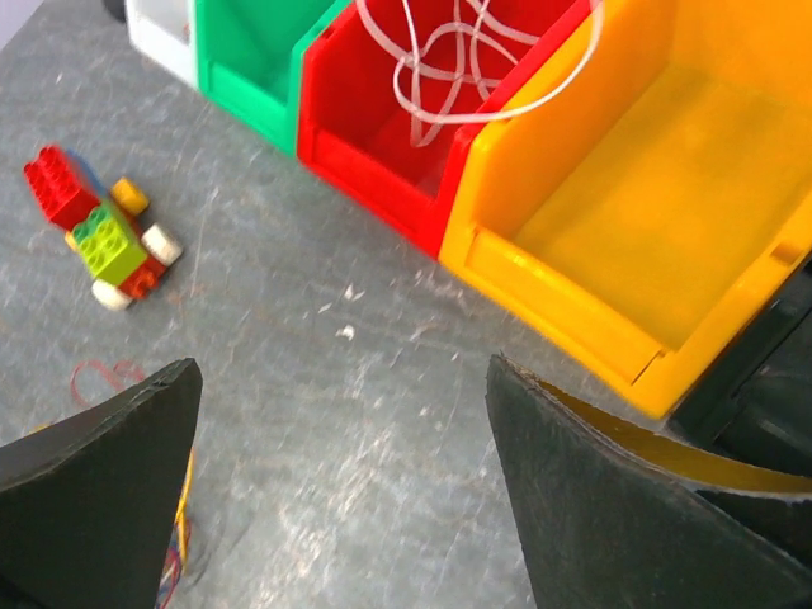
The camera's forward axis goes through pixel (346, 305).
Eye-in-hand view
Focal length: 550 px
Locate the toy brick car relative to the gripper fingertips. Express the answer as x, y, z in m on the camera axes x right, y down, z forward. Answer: (-0.140, -0.050, 0.202)
